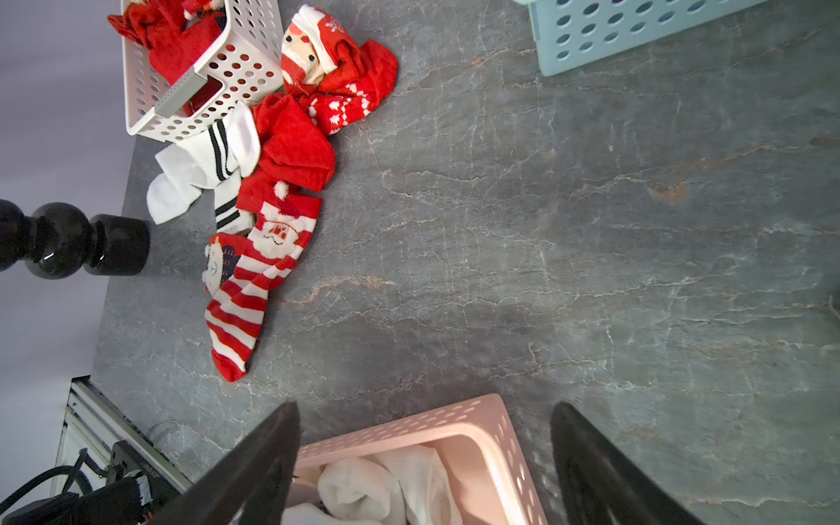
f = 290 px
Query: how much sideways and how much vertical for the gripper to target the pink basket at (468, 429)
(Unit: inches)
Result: 0.9 inches right and 2.3 inches down
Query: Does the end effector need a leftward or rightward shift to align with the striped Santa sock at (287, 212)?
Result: Left
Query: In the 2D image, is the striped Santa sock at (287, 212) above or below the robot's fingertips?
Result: Above
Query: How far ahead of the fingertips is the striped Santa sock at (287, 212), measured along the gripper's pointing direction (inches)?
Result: 9.7 inches
